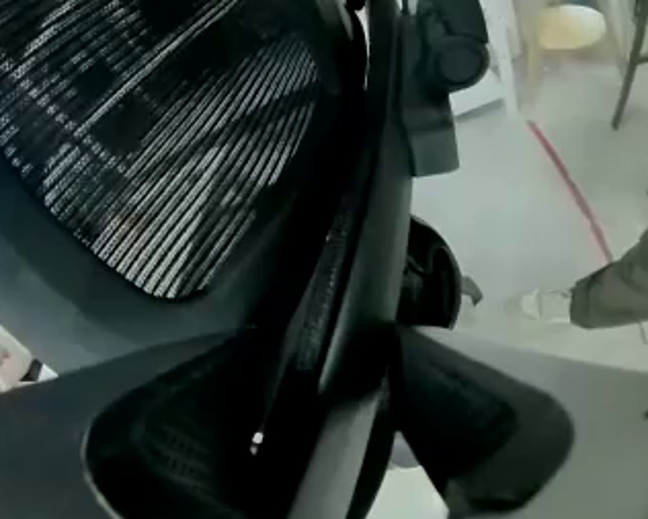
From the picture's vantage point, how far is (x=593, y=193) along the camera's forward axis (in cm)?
91.1

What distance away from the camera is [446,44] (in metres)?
0.151

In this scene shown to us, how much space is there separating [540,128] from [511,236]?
0.528m

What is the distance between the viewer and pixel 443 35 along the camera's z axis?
151mm

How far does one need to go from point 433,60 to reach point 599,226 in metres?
1.137

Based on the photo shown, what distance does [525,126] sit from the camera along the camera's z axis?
1.117 m

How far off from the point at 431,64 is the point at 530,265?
40.80 inches

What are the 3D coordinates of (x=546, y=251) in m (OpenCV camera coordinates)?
(0.762, 0.006, 0.952)

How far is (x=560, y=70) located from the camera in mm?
1098

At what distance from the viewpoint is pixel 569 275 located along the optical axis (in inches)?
35.14

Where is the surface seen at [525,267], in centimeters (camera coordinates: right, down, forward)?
(68.6, 5.6, 97.4)

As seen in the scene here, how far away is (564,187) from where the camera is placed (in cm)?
97.5

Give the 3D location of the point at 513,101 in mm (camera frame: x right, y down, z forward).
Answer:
(844, -646, 1106)

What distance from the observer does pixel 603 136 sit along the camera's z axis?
0.937 m

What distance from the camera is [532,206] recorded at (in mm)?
1020
